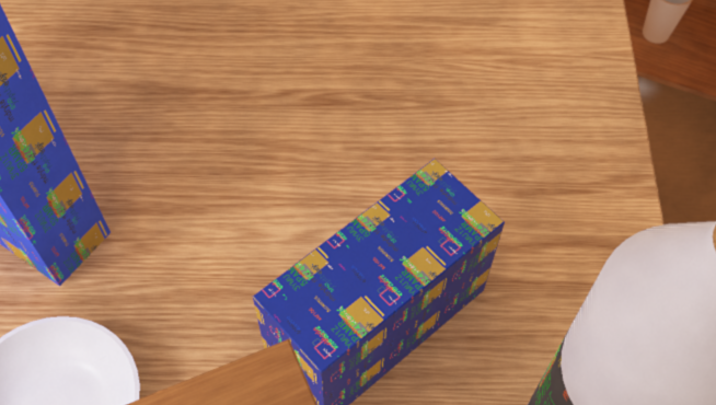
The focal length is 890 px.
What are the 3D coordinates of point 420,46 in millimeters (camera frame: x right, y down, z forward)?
(54, -135, 772)

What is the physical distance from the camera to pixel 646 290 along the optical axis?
37.1 cm

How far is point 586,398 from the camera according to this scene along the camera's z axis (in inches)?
17.06

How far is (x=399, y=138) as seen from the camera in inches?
28.46

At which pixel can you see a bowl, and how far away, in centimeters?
(46, 380), 61.2 centimeters

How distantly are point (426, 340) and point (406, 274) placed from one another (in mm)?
106

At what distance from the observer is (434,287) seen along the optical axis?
0.555 meters

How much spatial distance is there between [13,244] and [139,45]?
0.219 m

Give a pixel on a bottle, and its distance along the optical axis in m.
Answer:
[670, 344], 0.364 m

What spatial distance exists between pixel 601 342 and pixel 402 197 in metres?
0.207

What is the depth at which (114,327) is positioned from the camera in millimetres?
638

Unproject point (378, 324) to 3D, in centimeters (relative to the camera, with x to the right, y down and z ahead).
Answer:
(1.2, 7.2, 52.9)

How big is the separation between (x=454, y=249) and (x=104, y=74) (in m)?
0.364

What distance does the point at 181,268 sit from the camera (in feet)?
2.171

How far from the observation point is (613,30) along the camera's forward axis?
2.569ft

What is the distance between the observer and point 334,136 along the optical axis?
723 mm

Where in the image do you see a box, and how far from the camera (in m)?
(381, 285), 0.542 m
